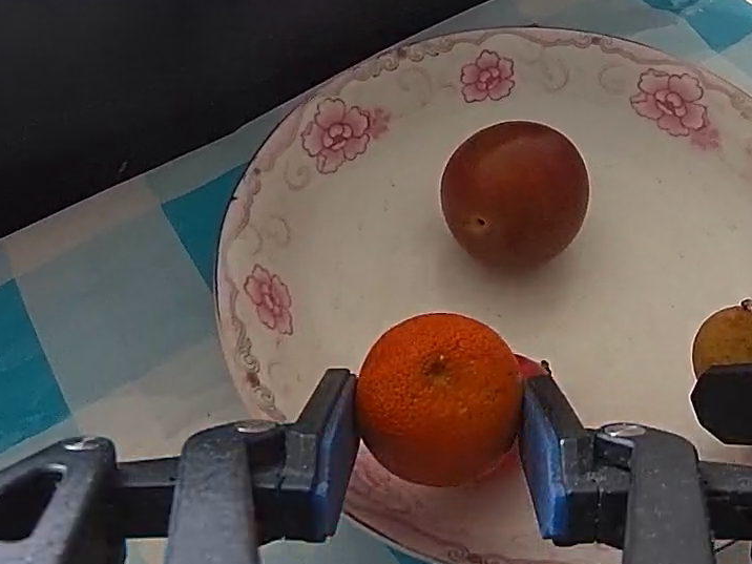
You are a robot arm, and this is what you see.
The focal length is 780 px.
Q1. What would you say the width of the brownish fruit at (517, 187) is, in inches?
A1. 1.6

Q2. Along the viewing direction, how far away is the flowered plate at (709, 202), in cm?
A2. 24.2

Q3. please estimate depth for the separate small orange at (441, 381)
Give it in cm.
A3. 13.8

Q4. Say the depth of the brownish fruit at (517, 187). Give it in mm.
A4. 209

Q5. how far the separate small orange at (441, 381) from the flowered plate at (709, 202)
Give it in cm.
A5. 13.9

